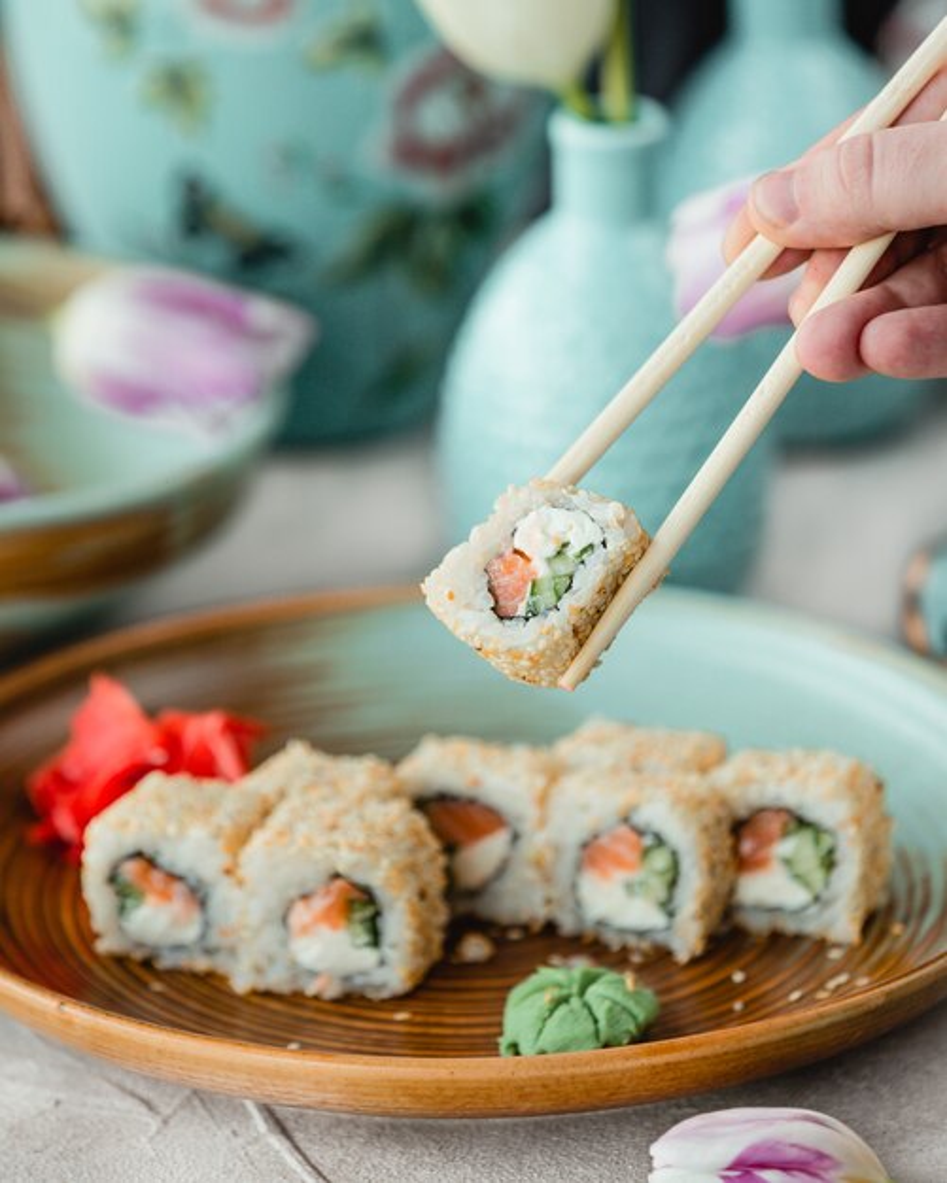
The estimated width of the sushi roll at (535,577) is 1.4 inches.
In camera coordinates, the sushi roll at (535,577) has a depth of 19.7 inches.
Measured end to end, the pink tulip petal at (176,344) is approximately 2.5 inches.
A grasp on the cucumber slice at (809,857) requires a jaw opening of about 0.4 inches.
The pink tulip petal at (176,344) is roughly 1.5 inches across.
